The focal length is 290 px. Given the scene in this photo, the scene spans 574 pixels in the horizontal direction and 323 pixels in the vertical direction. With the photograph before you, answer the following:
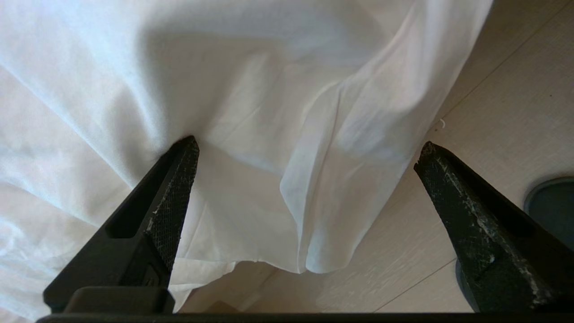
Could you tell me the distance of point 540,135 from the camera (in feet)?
1.44

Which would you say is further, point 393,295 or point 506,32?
point 393,295

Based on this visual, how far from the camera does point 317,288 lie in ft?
2.22

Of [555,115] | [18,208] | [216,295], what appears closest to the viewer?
[18,208]

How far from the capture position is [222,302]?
34.54 inches

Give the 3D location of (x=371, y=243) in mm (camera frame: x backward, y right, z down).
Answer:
(-597, 172, 167)

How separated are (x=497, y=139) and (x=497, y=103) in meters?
0.06

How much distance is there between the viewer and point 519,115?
45.5 centimetres

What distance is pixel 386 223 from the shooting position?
579mm

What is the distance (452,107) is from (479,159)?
0.10 meters

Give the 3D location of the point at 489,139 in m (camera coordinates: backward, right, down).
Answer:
(-0.478, 0.336, -0.039)

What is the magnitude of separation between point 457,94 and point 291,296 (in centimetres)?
58.2

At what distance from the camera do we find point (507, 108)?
0.47 m

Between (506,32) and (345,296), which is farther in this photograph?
(345,296)

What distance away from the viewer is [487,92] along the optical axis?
18.95 inches

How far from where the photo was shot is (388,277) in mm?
574

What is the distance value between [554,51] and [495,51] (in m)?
0.07
